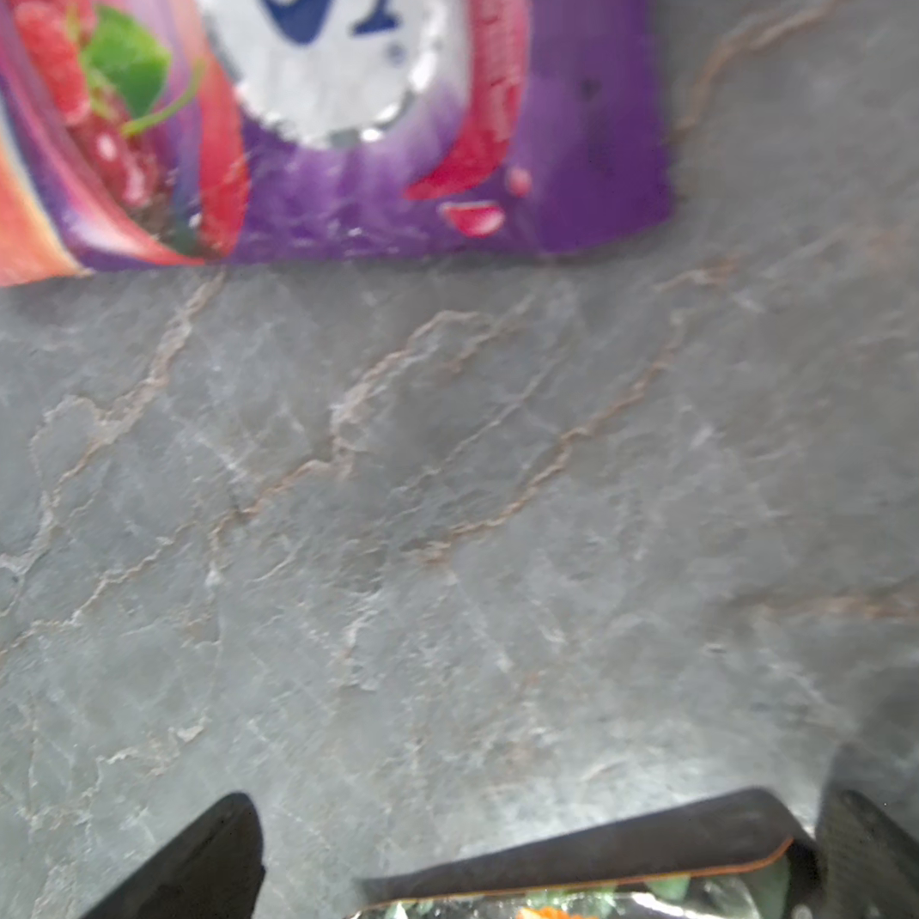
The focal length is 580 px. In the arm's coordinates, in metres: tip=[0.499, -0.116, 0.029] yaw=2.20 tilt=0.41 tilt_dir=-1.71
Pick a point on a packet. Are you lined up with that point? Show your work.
Packet: pixel (42, 126)
Going straight down, the gripper lands at: (573, 760)
Offset right in the image ≈ -0.083 m
Offset up in the image ≈ 0.104 m
Image right, in the arm's axes = (cos(yaw), sin(yaw)) = (cos(2.20), sin(2.20)) = (-0.589, 0.808)
Image up, in the arm's axes = (-sin(yaw), cos(yaw)) = (-0.808, -0.589)
Move = offset right · image right + offset up · image up = -0.083 · (-0.589, 0.808) + 0.104 · (-0.808, -0.589) = (-0.035, -0.128) m
Target = tip + move = (0.499, -0.116) + (-0.035, -0.128) = (0.464, -0.244) m
Distance to move = √((-0.035)² + (-0.128)²) = 0.133 m
Lined up (within 0.02 m)? 0.133 ≥ 0.02, so no
